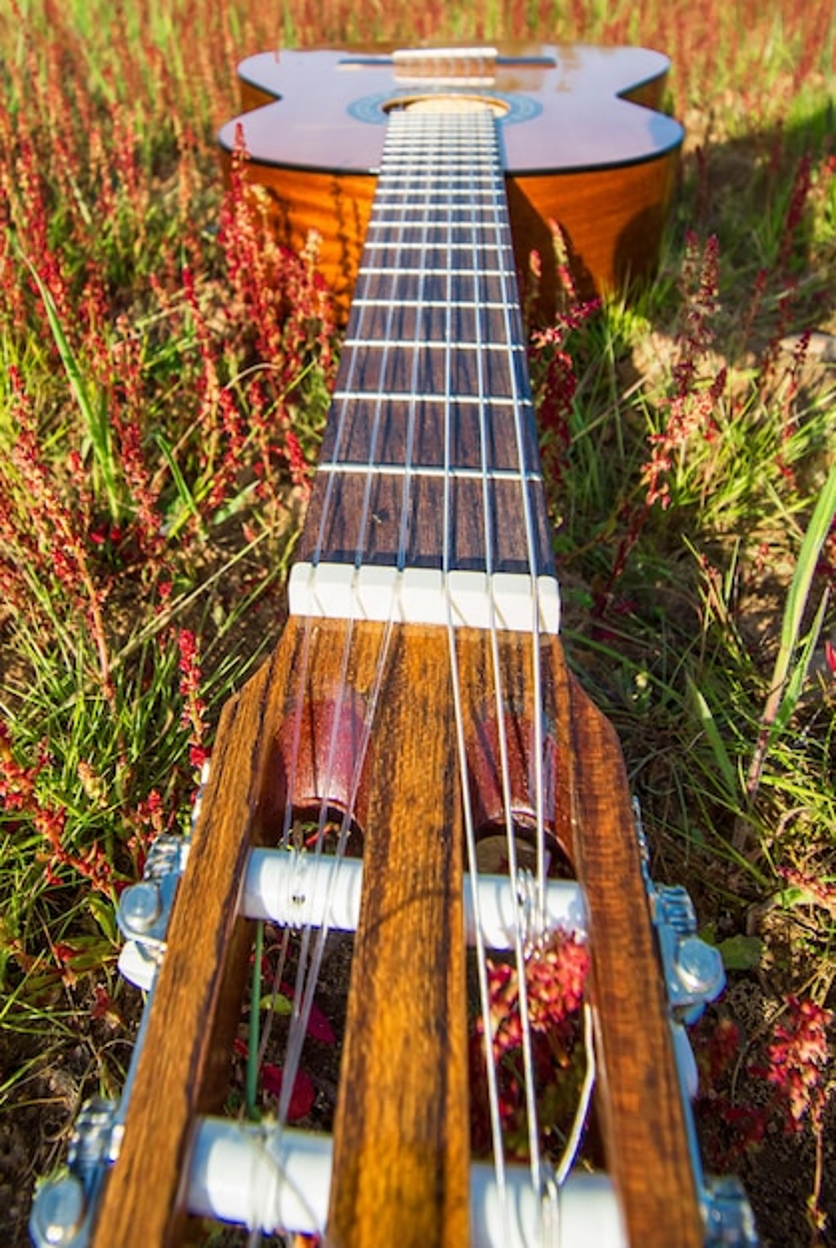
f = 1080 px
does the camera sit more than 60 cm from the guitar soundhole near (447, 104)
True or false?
true

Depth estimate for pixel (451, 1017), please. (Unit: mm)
274 mm

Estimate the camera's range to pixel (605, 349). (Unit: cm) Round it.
68 cm

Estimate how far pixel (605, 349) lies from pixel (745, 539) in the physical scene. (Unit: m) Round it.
0.16 m

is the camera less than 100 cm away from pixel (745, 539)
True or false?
true

